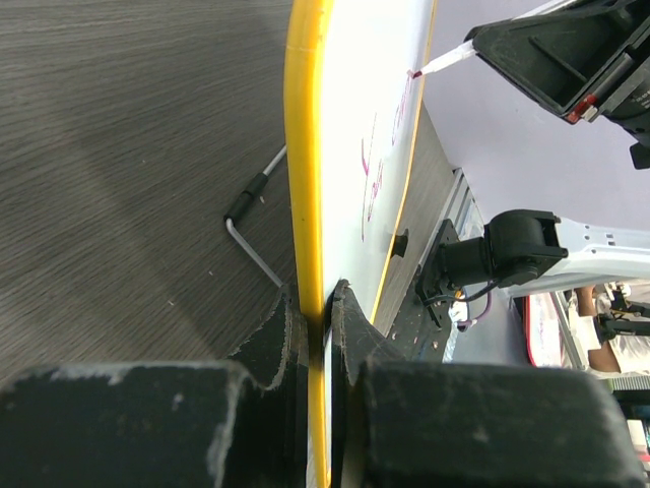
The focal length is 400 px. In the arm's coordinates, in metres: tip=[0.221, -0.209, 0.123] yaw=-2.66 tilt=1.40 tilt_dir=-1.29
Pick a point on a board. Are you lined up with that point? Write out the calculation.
Board: pixel (326, 73)
Spot straight below the gripper: (157, 336)
Error right in the image: about -0.064 m, after correcting for the viewing angle (in raw pixels, the point is right of the landing spot)
Error up in the image: about 0.019 m
Image right, in the arm's axes = (cos(yaw), sin(yaw)) = (cos(-2.66), sin(-2.66)) = (-0.886, -0.463)
Image up, in the arm's axes = (-sin(yaw), cos(yaw)) = (0.463, -0.886)
Move = error right * image right + error up * image up = -0.064 * (-0.886, -0.463) + 0.019 * (0.463, -0.886) = (0.066, 0.013) m
Target = tip + move = (0.221, -0.209) + (0.066, 0.013) = (0.287, -0.196) m
Distance to move = sqrt(0.066^2 + 0.013^2) = 0.067 m
Lined up (within 0.02 m)? 0.067 >= 0.02, so no
